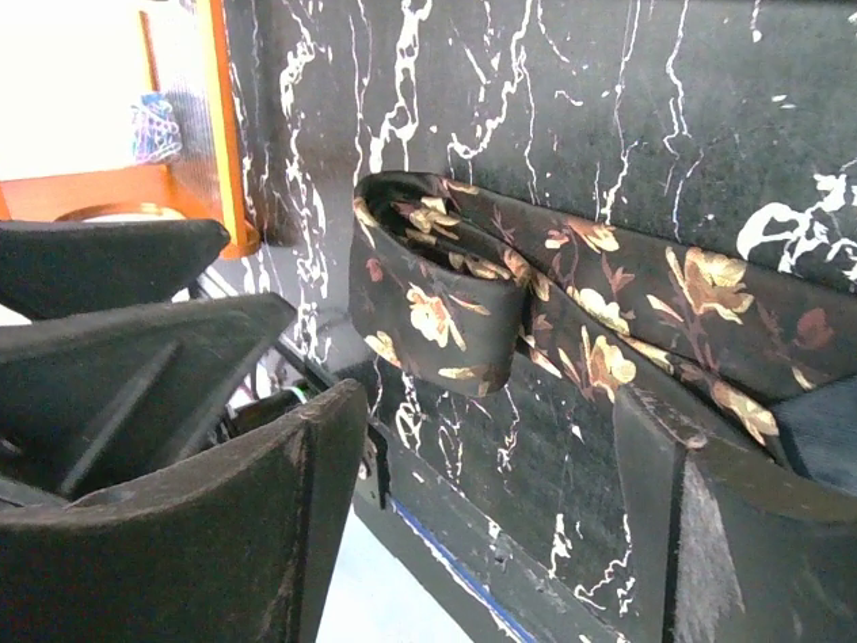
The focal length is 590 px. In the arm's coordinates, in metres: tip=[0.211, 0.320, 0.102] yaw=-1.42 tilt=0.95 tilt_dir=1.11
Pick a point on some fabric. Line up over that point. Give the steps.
Fabric: at (490, 277)
Spot straight below the gripper: (668, 316)
Error right in the image ~ -0.071 m
Error up in the image ~ 0.001 m
Image right, in the arm's axes = (cos(yaw), sin(yaw)) = (cos(-1.42), sin(-1.42)) = (0.150, -0.989)
Image up, in the arm's axes = (-sin(yaw), cos(yaw)) = (0.989, 0.150)
Move = error right * image right + error up * image up = -0.071 * (0.150, -0.989) + 0.001 * (0.989, 0.150) = (-0.010, 0.070) m
Goal = tip + move = (0.211, 0.320) + (-0.010, 0.070) = (0.201, 0.390) m
Distance to move = sqrt((-0.010)**2 + 0.070**2) = 0.071 m
Lined up before moving (within 0.02 m)? 0.071 >= 0.02, so no
